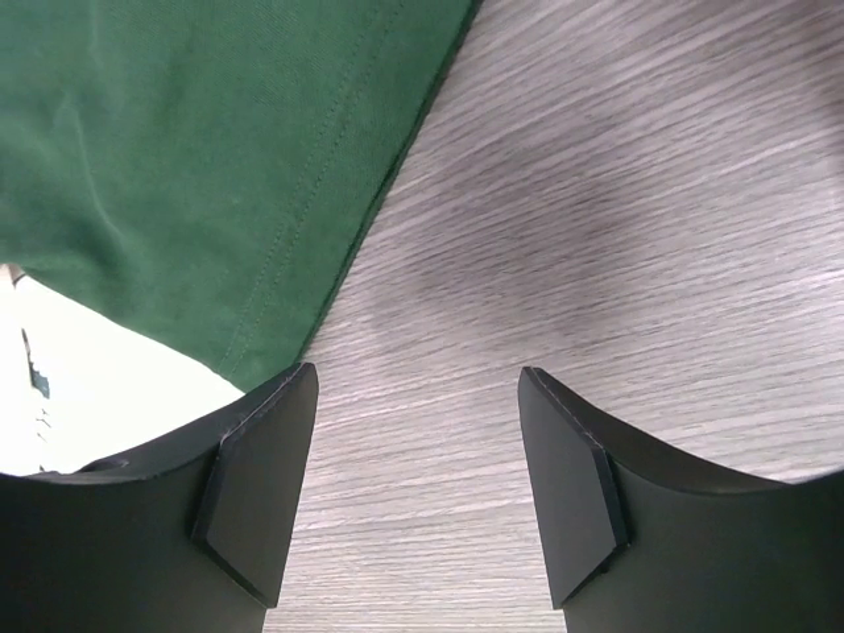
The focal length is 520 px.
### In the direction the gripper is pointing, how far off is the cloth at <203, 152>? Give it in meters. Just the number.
0.091

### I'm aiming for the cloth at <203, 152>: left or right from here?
left

